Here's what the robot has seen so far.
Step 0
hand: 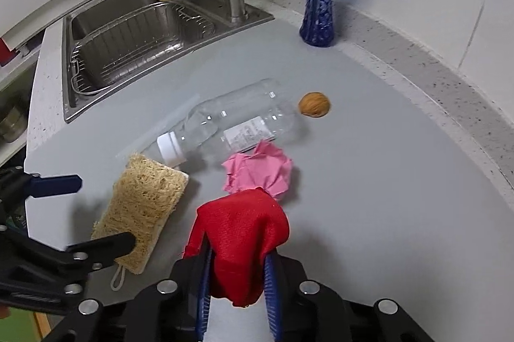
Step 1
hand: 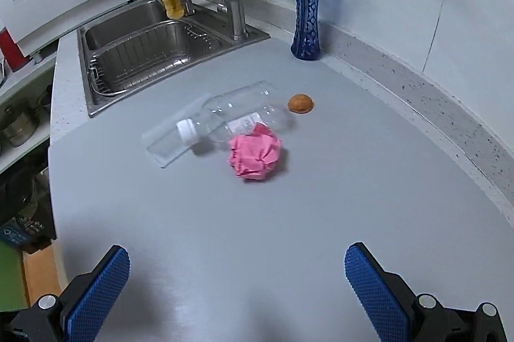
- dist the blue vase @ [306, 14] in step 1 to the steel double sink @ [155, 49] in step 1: 49.9 centimeters
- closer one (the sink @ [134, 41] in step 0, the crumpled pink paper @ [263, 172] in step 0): the crumpled pink paper
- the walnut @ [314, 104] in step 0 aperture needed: 3.2 centimeters
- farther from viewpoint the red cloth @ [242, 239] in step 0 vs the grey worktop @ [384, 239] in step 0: the grey worktop
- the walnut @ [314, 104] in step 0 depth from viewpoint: 26.9 centimeters
